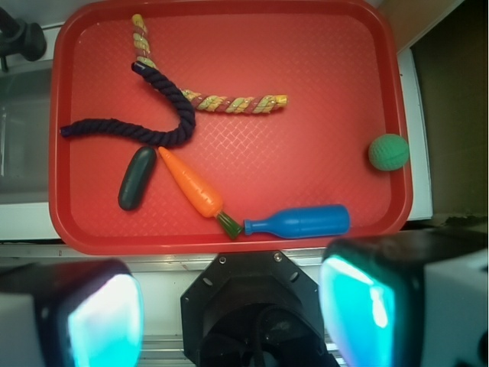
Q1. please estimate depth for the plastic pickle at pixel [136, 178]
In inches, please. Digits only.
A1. 10.2

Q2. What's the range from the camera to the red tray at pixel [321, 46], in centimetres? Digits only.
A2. 29.6

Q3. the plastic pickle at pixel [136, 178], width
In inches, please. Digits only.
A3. 1.0

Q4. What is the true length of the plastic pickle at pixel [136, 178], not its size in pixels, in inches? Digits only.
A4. 2.8

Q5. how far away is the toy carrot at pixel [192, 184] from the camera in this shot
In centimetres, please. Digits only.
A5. 26.1

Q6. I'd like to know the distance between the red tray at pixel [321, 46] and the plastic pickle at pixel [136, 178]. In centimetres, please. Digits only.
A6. 26.5

